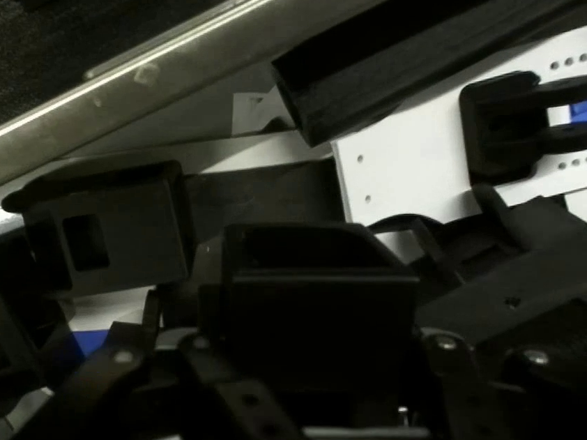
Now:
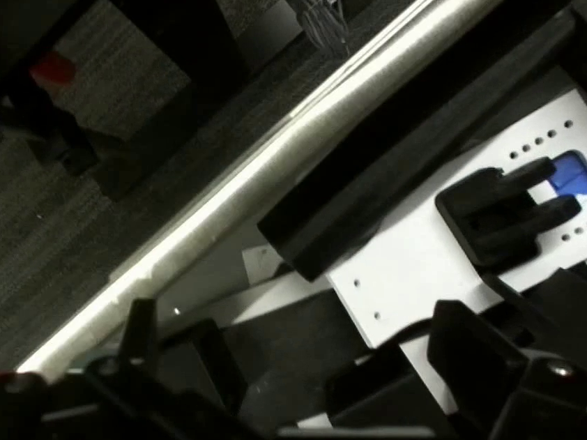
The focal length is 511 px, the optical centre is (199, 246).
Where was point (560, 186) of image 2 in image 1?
[577, 113]
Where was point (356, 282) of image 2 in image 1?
[360, 158]
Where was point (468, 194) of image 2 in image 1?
[500, 95]
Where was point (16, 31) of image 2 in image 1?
out of view
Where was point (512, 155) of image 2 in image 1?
[553, 66]
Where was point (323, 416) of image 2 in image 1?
hidden
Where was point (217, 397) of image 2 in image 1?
[178, 249]
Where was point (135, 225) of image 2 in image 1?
[46, 48]
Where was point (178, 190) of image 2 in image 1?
[104, 21]
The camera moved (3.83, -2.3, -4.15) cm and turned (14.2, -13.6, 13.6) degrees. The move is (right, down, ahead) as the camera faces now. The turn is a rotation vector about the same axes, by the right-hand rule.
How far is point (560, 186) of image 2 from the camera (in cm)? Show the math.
In image 1: (577, 113)
Lens distortion: small
Without the rotation = (577, 113) rotated by (-14.2, 13.6, -13.6) degrees = (735, 113)
Parallax in x = 735 - 560 = 175 px
Pixels from centre = 735 - 199 = 536 px
Depth = (focal length · move right - pixels from centre · move ahead) / parallax = (511 · 3.83 - 536 · (-4.15)) / 175 = (1957.13 - (-2224.4)) / 175 = 4181.53 / 175 = 23.9 cm
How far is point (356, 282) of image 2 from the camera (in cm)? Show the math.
In image 1: (360, 158)
Lens distortion: small
Without the rotation = (360, 158) rotated by (-14.2, 13.6, -13.6) degrees = (488, 229)
Parallax in x = 488 - 356 = 132 px
Pixels from centre = 488 - 199 = 289 px
Depth = (focal length · move right - pixels from centre · move ahead) / parallax = (511 · 3.83 - 289 · (-4.15)) / 132 = (1957.13 - (-1199.35)) / 132 = 3156.48 / 132 = 23.9 cm
